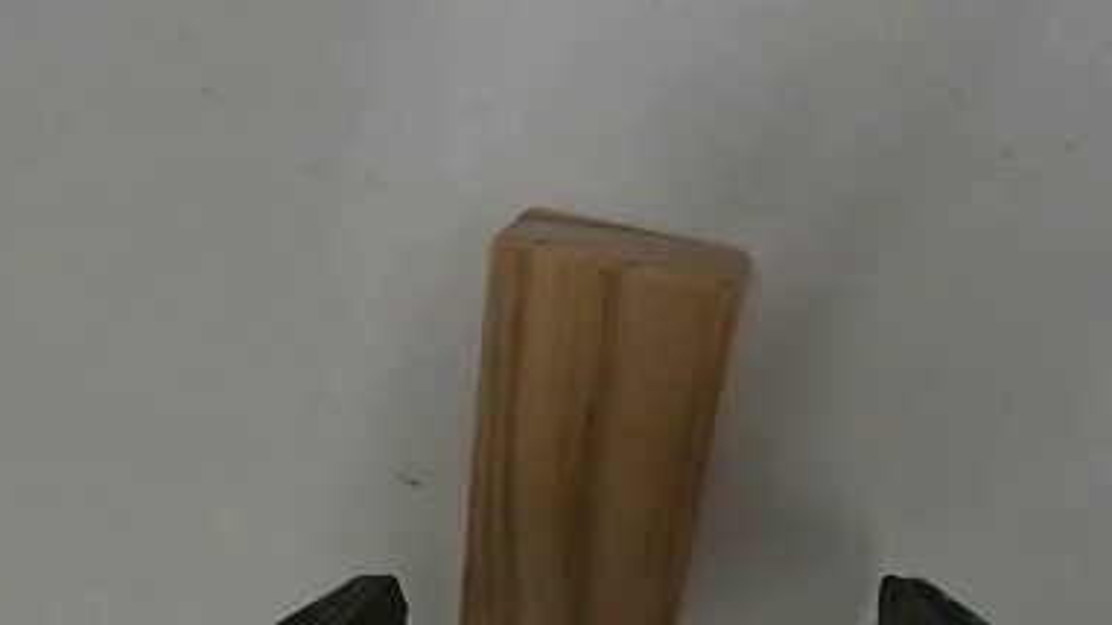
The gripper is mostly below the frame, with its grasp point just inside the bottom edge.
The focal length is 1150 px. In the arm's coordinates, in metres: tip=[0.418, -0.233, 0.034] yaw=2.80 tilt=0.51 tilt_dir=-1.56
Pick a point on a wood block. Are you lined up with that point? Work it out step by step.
Wood block: at (602, 448)
Where the gripper would land: (636, 593)
Offset right in the image ≈ -0.003 m
Offset up in the image ≈ 0.021 m
Image right, in the arm's axes = (cos(yaw), sin(yaw)) = (cos(2.80), sin(2.80)) = (-0.942, 0.335)
Image up, in the arm's axes = (-sin(yaw), cos(yaw)) = (-0.335, -0.942)
Move = offset right × image right + offset up × image up = -0.003 × (-0.942, 0.335) + 0.021 × (-0.335, -0.942) = (-0.004, -0.021) m
Goal = tip + move = (0.418, -0.233) + (-0.004, -0.021) = (0.414, -0.254) m
Distance to move = √((-0.004)² + (-0.021)²) = 0.021 m
Lined up (within 0.02 m)? 0.021 ≥ 0.02, so no
